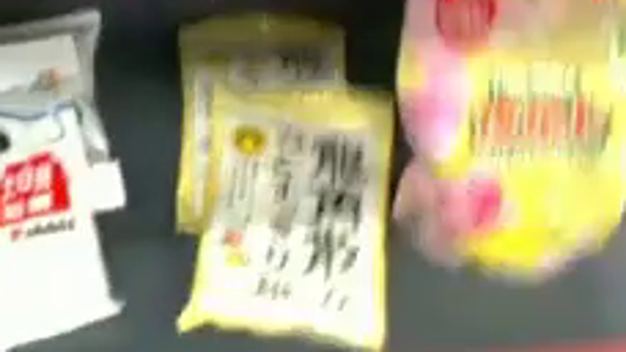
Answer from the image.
Question: Scanning the picture right to left like Arabic text, which would you reach first, the white packet at pixel (9, 276) or the yellow packet at pixel (289, 259)?
a: the white packet
b: the yellow packet
Answer: b

Question: To shift the view from the white packet at pixel (9, 276) toward the yellow packet at pixel (289, 259), should the camera pan left or right?
a: right
b: left
Answer: a

